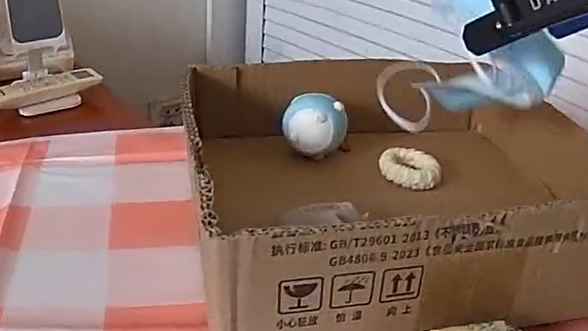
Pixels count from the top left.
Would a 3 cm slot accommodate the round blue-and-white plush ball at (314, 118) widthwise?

No

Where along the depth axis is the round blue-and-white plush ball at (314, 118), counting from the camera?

17.3 in

